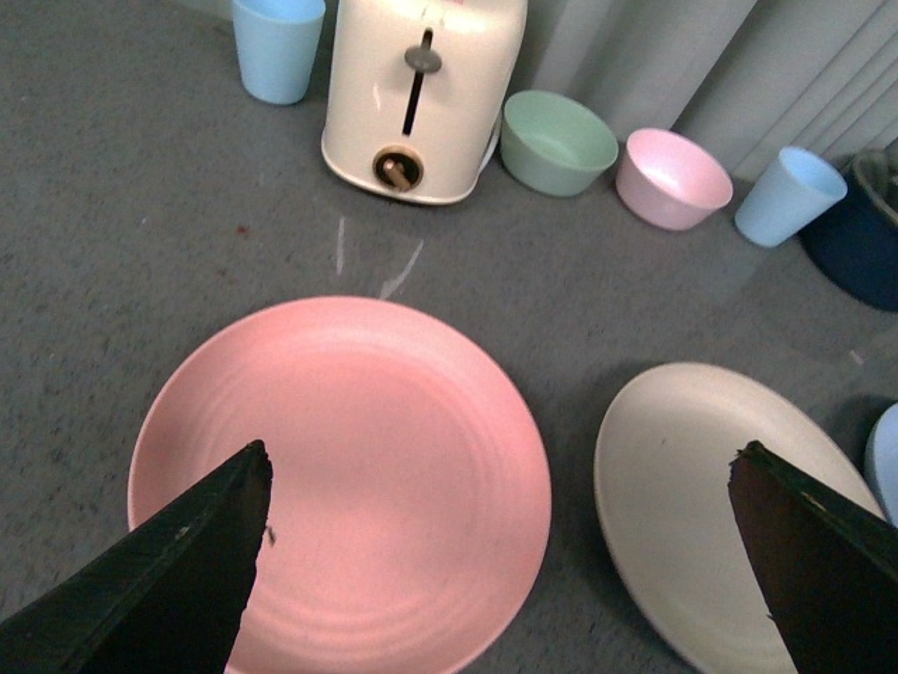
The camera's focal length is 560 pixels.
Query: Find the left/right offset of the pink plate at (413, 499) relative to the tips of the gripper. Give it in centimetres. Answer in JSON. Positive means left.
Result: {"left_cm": 2.9}
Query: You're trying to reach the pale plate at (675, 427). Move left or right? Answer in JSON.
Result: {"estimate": "right"}
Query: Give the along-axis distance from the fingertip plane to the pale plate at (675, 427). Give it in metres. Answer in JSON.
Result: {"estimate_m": 0.243}
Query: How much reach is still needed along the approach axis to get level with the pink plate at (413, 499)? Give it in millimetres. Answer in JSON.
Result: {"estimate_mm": 160}
